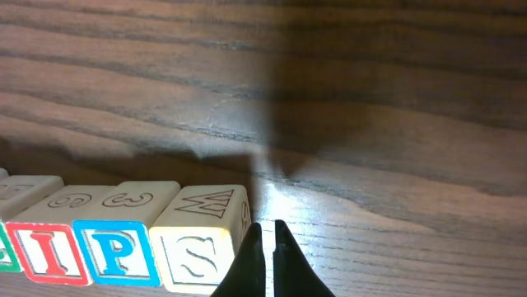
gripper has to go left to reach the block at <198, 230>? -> Yes
